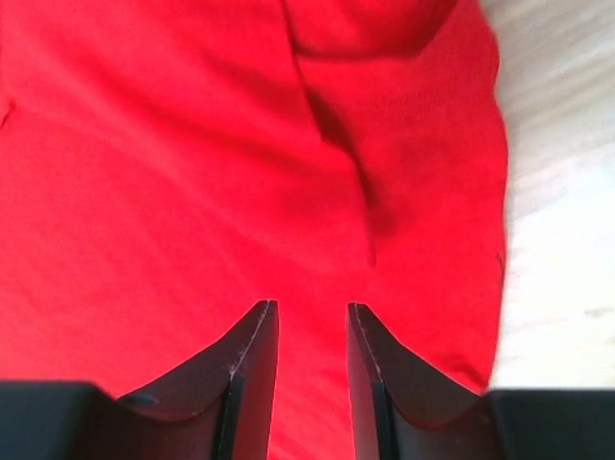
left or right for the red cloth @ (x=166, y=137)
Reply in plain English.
Should be left.
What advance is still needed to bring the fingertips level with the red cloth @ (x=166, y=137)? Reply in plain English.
10.3 centimeters.
